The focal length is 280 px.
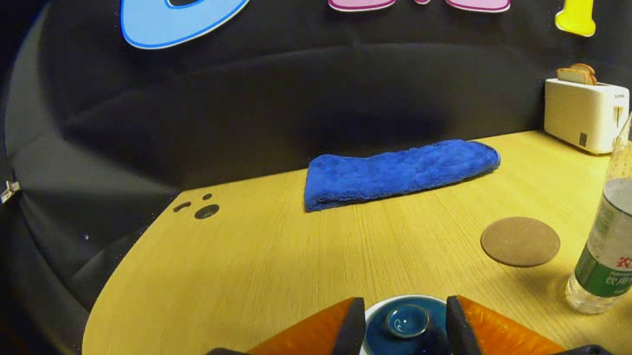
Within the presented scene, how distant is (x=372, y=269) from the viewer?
0.276 m

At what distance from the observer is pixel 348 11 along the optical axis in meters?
0.391

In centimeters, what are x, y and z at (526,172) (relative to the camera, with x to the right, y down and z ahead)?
(35.2, -0.9, 36.6)

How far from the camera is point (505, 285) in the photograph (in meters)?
0.191

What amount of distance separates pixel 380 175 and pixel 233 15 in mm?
419

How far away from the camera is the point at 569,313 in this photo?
126 millimetres

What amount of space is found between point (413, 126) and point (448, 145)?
0.083 meters

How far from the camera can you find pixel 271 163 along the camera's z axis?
1.867 ft

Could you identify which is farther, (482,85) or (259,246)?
(482,85)

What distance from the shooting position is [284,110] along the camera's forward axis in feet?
1.643

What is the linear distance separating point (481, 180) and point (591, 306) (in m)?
0.313

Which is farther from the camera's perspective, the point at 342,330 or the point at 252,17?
the point at 252,17

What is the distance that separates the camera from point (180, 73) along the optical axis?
0.439 meters

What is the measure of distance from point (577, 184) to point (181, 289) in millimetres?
603

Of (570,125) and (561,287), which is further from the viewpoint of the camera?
(570,125)

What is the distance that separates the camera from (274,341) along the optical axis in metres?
0.103

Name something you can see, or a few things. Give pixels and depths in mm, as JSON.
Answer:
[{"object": "small blue ceramic teacup lid", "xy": [408, 333], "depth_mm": 127}]

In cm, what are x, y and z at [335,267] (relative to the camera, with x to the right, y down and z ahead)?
(1.8, 11.4, 29.4)
